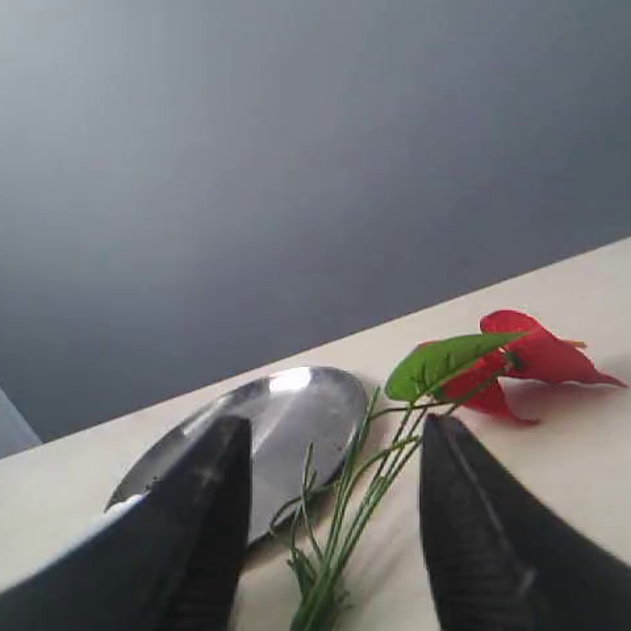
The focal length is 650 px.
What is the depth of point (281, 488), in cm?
52.9
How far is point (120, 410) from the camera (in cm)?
127.7
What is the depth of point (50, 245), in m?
1.132
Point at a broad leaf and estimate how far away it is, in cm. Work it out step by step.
Pixel: (442, 360)
Edges: (439, 341), (460, 374)
Span in the image = √((460 - 439)² + (374 - 341)²) = 39 px
True span ≈ 2.8 cm
Distance from the camera = focal length × true span / span in the image = 650 × 2.8 / 39 = 46.7 cm
